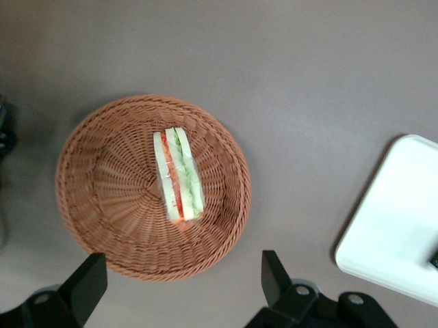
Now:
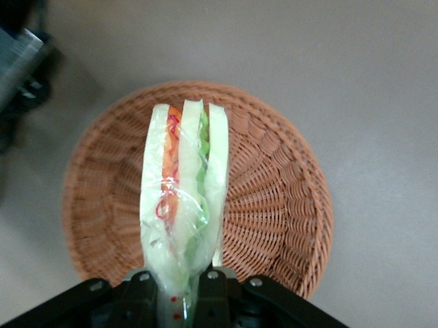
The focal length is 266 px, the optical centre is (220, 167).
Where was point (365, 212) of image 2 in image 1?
[271, 147]
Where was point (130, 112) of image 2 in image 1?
[87, 133]
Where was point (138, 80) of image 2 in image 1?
[82, 107]
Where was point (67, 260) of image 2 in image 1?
[79, 256]
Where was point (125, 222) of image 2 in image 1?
[112, 212]
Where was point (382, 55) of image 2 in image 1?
[246, 39]
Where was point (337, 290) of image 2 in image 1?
[271, 204]
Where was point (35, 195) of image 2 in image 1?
[35, 218]
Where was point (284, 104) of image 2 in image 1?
[193, 91]
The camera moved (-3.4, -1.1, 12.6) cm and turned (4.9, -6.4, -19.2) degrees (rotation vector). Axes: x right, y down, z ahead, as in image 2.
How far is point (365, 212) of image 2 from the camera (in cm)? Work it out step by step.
Match in image 1: (271, 147)
Lens distortion: small
With the camera's turn undone = (271, 147) rotated by (-4.9, 6.4, 19.2) degrees = (302, 193)
Parallax in x = 302 - 365 = -63 px
Pixels from centre = 302 - 220 = 82 px
Depth = (focal length * move right - pixels from centre * move ahead) / parallax = (266 * (-3.4) - 82 * 12.6) / (-63) = (-904.4 - 1033.2) / (-63) = -1937.6 / (-63) = 30.8 cm
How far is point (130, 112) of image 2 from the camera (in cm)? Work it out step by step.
Match in image 1: (87, 133)
Lens distortion: small
With the camera's turn undone = (87, 133) rotated by (-4.9, 6.4, 19.2) degrees = (137, 122)
Parallax in y = 122 - 112 = 10 px
Pixels from centre = 122 - 167 = -45 px
Depth = (focal length * move down - pixels from centre * move ahead) / parallax = (266 * (-1.1) - (-45) * 12.6) / 10 = (-292.6 - (-567)) / 10 = 274.4 / 10 = 27.4 cm
